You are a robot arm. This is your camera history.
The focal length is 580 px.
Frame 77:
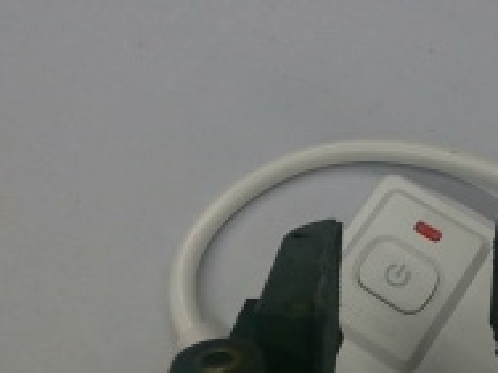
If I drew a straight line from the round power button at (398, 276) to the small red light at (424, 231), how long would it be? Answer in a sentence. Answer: Taking depth into account, the round power button at (398, 276) and the small red light at (424, 231) are 13 mm apart.
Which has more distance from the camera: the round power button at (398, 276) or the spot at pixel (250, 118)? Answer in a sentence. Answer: Checking the spot at pixel (250, 118) against the round power button at (398, 276), the farther from the camera turns out to be the spot at pixel (250, 118).
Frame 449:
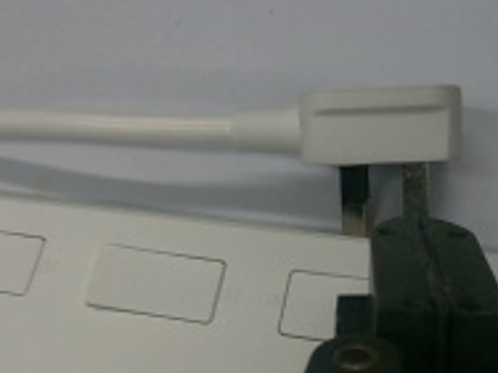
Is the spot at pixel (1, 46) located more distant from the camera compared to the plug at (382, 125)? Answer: yes
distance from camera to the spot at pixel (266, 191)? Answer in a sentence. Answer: Relative to the camera, the spot at pixel (266, 191) sits at a depth of 159 mm.
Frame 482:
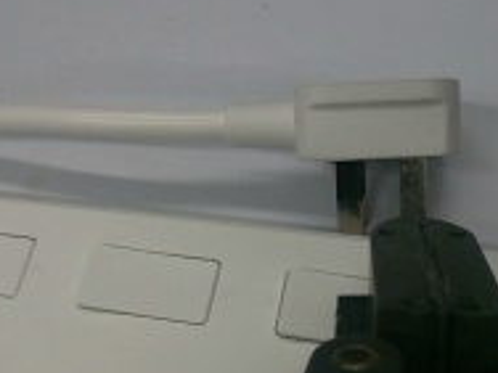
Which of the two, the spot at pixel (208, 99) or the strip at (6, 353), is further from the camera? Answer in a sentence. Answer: Measured from the camera, the farther of the spot at pixel (208, 99) and the strip at (6, 353) is the spot at pixel (208, 99).
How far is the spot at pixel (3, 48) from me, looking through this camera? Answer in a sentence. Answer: The estimated depth of the spot at pixel (3, 48) from the camera is 204 mm.
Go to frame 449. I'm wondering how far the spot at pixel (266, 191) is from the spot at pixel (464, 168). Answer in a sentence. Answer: Measured in 3D, the distance from the spot at pixel (464, 168) to the spot at pixel (266, 191) is 54 mm.
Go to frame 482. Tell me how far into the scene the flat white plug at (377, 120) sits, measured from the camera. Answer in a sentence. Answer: The scene depth at the flat white plug at (377, 120) is 116 mm.
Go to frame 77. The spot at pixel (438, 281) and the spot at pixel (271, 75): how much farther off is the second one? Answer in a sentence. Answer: Along the optical axis, the spot at pixel (271, 75) lies beyond the spot at pixel (438, 281) by 74 mm.
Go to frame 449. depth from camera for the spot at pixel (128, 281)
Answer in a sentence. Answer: The scene depth at the spot at pixel (128, 281) is 132 mm.
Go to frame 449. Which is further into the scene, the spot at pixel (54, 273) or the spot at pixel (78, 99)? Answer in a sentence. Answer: Of the spot at pixel (54, 273) and the spot at pixel (78, 99), the one farther from the camera is the spot at pixel (78, 99).
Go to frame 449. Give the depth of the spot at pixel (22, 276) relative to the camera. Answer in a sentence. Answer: The z-distance from the camera to the spot at pixel (22, 276) is 140 mm.
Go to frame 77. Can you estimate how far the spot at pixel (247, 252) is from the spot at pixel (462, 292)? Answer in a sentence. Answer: From the spot at pixel (462, 292) to the spot at pixel (247, 252) it is 66 mm.
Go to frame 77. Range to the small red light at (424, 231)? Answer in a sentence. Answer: The estimated depth of the small red light at (424, 231) from the camera is 133 mm.
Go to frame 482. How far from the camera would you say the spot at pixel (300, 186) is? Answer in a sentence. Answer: Along the camera's viewing axis, the spot at pixel (300, 186) is 154 mm out.
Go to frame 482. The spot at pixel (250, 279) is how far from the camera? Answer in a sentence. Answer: Along the camera's viewing axis, the spot at pixel (250, 279) is 120 mm out.
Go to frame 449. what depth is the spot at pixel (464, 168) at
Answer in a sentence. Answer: The range from the camera to the spot at pixel (464, 168) is 145 mm.
